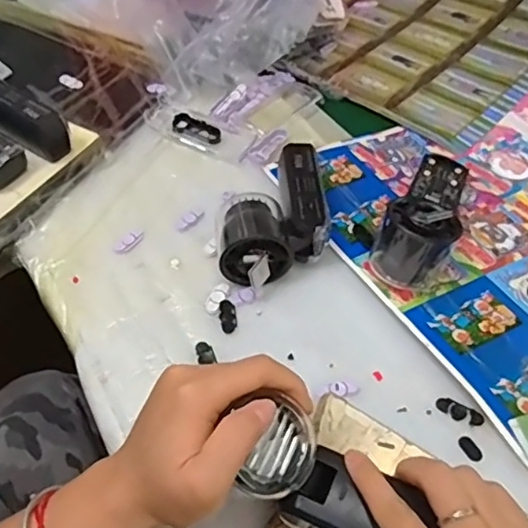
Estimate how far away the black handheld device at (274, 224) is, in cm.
49.2
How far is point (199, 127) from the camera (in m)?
0.587
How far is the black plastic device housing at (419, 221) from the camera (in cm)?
49.0
